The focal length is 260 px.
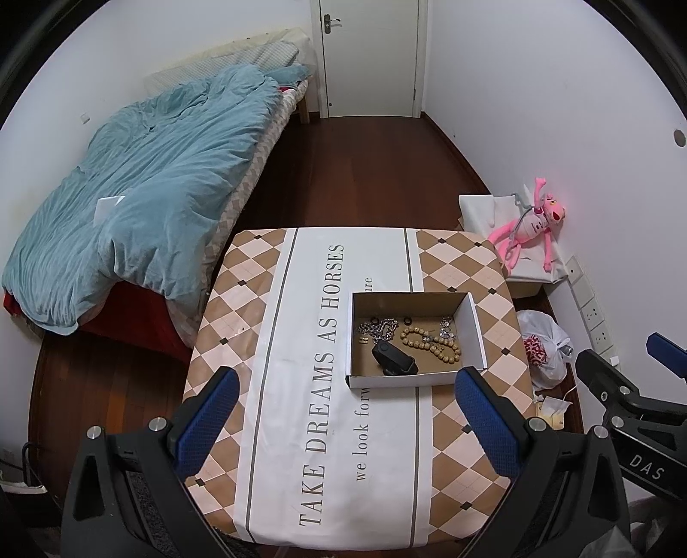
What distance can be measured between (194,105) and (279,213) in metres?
1.013

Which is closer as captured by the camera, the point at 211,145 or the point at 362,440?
the point at 362,440

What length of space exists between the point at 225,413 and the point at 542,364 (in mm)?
857

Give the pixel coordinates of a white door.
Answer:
[369, 55]

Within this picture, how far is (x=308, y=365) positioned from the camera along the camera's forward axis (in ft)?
1.253

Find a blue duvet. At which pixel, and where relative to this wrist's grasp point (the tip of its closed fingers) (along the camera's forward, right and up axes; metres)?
(141,193), offset (0.276, -0.431, 0.244)

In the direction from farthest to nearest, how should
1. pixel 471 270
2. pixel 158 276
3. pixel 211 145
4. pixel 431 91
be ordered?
pixel 431 91 > pixel 211 145 > pixel 471 270 > pixel 158 276

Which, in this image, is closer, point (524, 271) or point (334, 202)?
point (524, 271)

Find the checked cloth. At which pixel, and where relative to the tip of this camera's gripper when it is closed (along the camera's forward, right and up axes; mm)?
(299, 429), offset (197, -62, -157)

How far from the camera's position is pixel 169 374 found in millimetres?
822

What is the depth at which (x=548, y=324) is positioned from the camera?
0.692m

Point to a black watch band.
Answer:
[393,358]

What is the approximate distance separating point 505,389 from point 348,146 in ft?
5.931

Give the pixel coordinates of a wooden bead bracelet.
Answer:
[433,347]

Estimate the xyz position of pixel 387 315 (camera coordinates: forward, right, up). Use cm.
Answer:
(41.3, 6.7, -3.7)

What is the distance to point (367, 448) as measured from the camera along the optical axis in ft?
1.020

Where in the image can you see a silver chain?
(381, 328)

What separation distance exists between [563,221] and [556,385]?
1.920 ft

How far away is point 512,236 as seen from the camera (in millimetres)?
809

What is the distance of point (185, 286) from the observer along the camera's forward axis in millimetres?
429

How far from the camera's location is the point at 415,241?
513 mm

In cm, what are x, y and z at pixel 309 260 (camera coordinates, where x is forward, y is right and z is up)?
(49.4, -6.7, 5.9)

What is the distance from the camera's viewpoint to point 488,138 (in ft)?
3.551
